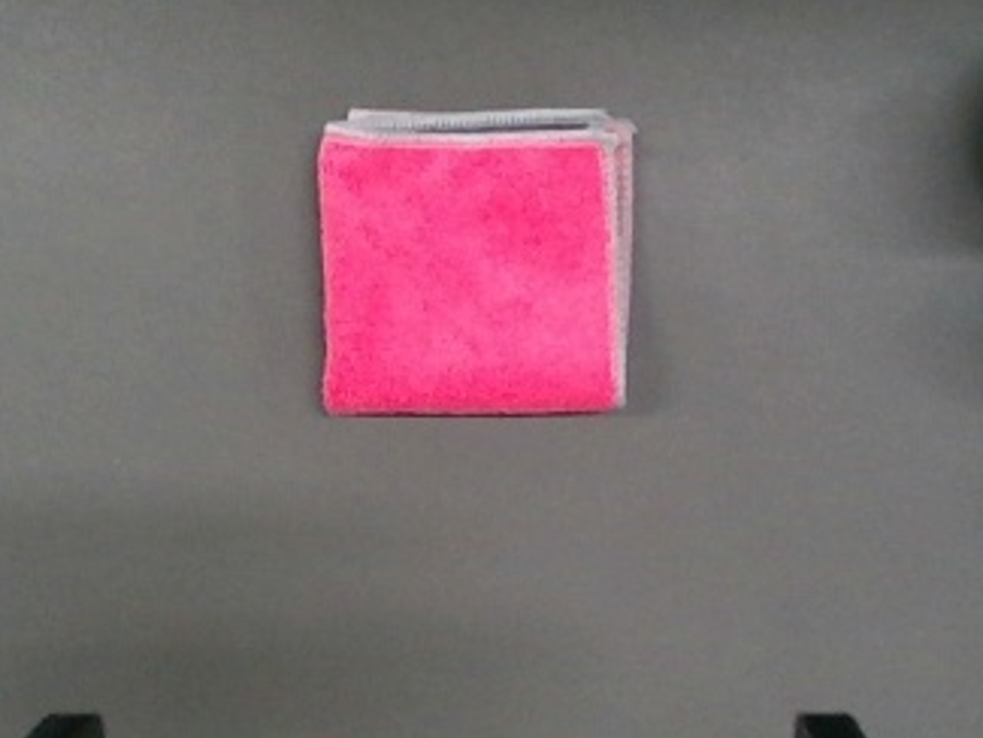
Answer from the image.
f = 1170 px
**Estimate how far from the lens the pink cloth at x=467, y=270 is. Round it.**
The pink cloth at x=467, y=270 appears at a camera distance of 0.46 meters.

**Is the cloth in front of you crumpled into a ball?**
No, the cloth is neatly folded into a flat square.

**For the pink cloth at x=467, y=270, is its width over 0.2 meters?**
No

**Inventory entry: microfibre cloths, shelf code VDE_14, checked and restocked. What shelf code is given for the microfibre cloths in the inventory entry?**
VDE_14

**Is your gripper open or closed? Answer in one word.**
Open

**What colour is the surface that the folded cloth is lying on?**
Grey

